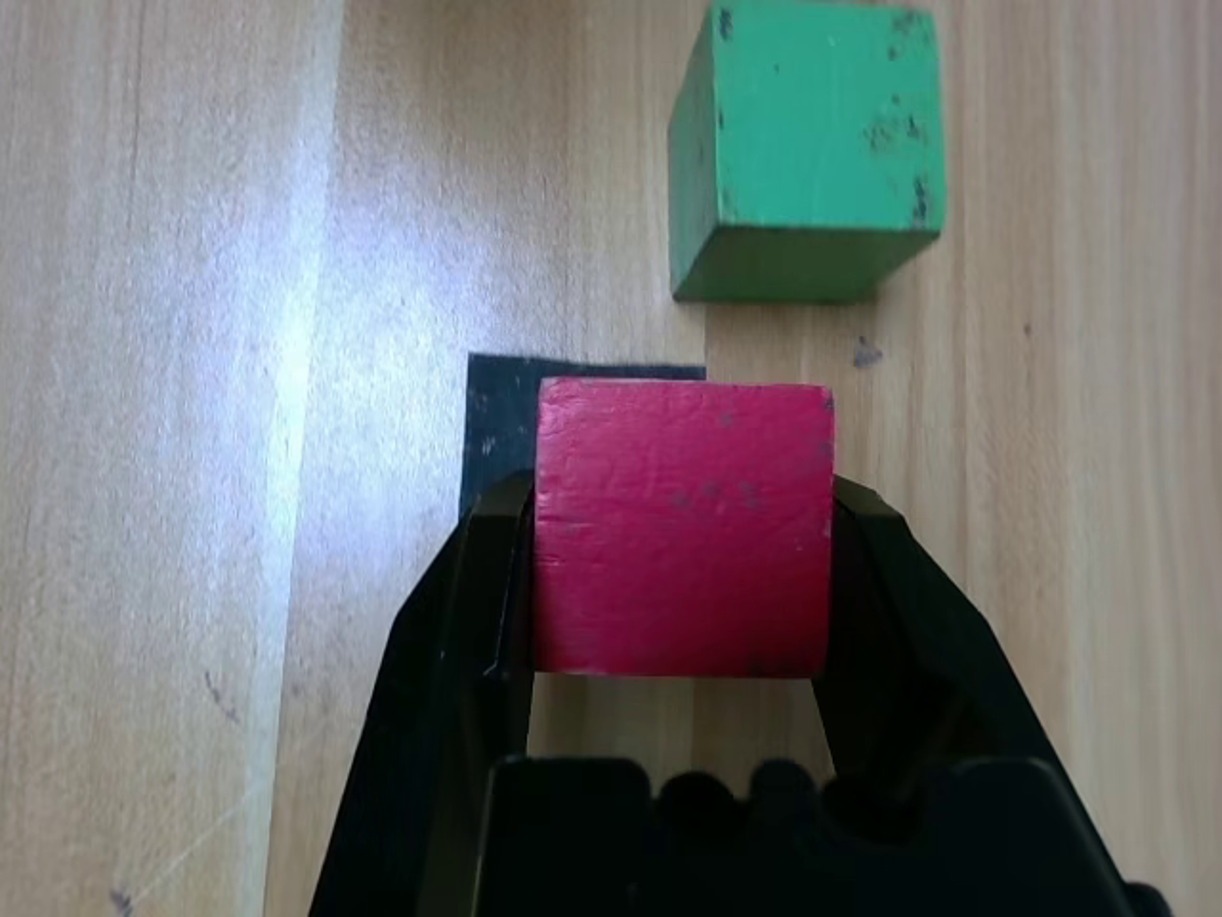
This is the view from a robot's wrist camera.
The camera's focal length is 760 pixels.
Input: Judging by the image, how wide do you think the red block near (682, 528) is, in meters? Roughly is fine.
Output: Around 0.04 m, I'd say.
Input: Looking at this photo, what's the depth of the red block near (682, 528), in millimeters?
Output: I'd estimate 104 mm.
